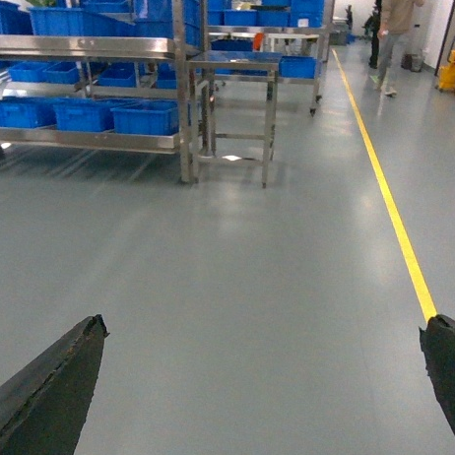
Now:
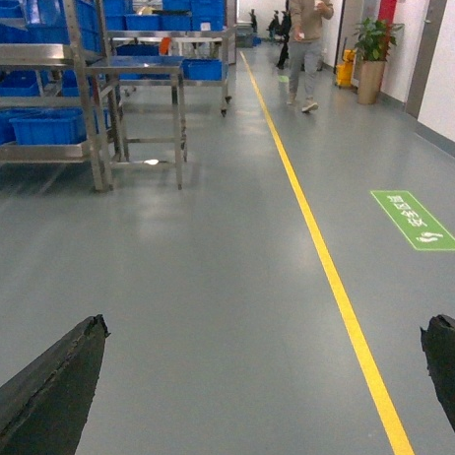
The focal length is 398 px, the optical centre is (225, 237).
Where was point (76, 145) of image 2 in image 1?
[168, 136]
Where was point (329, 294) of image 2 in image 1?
[419, 317]
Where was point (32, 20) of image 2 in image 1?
[141, 14]
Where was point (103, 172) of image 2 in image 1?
[191, 165]
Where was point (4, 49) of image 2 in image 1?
[113, 42]
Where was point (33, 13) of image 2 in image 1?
[142, 8]
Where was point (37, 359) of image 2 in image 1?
on the gripper
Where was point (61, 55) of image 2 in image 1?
[164, 49]
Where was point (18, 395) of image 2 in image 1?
on the gripper
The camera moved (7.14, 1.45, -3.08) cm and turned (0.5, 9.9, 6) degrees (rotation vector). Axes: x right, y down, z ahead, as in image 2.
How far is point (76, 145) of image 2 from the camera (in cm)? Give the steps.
Match in image 1: (168, 136)
Lens distortion: small
Without the rotation = (168, 136) rotated by (-0.5, -9.9, -6) degrees = (85, 146)
Shift in x = 85 - 76 = 9 px, too small to triangulate
Depth by eye ≈ 233.5 cm
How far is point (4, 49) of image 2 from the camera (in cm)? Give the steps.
Match in image 1: (113, 42)
Lens distortion: small
Without the rotation = (113, 42) rotated by (-0.5, -9.9, -6) degrees = (13, 50)
Shift in x = 13 - 4 = 9 px, too small to triangulate
Depth by eye ≈ 204.1 cm
